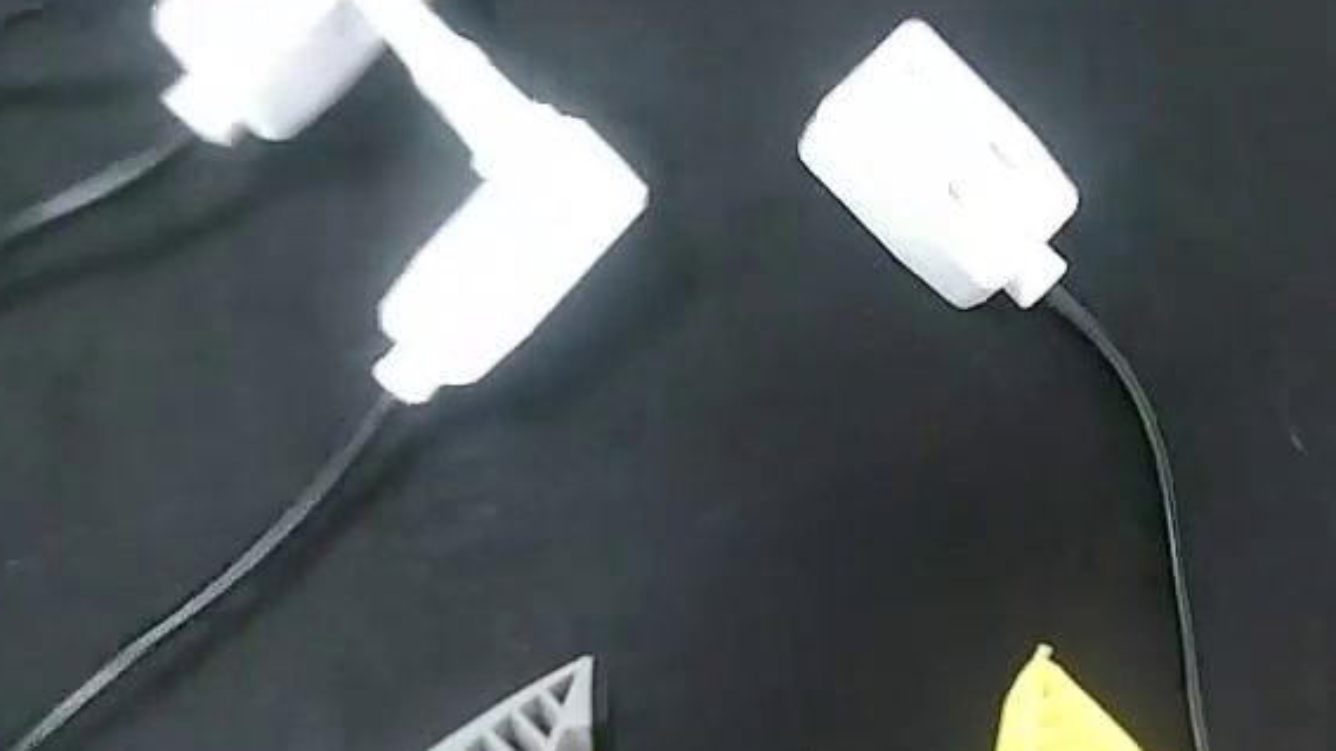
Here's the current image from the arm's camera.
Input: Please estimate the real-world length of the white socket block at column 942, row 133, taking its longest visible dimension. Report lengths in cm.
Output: around 6 centimeters
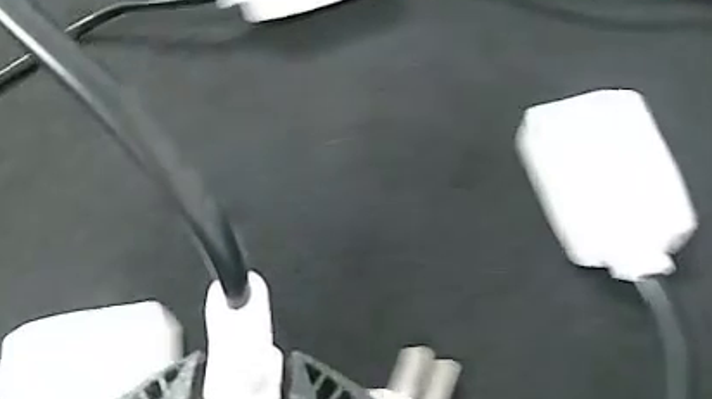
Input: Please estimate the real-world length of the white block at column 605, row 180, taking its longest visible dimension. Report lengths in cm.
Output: around 6 centimeters
